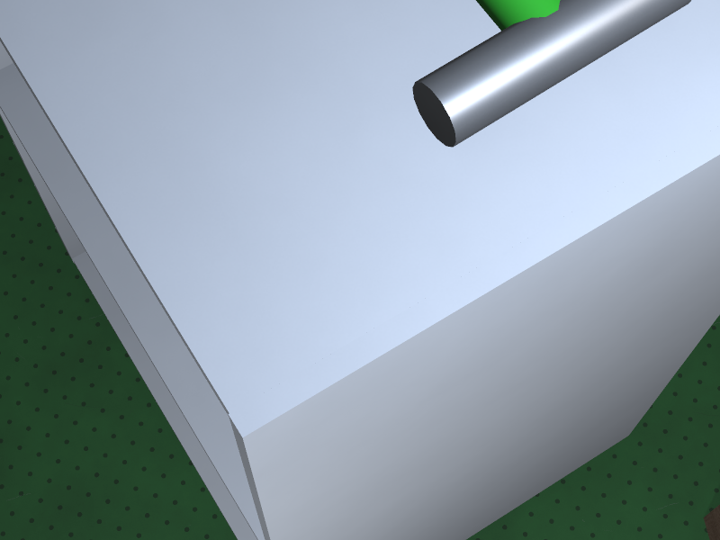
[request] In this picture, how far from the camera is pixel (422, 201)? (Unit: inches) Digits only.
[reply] 18.5
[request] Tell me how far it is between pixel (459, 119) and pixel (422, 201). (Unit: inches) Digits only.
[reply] 1.3
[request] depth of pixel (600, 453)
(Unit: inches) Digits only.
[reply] 40.7
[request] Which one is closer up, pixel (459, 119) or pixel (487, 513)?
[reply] pixel (459, 119)
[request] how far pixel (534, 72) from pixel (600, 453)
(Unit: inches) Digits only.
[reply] 24.5
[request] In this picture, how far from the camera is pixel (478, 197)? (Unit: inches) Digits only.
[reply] 18.5
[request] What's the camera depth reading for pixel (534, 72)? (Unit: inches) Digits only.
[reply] 18.3
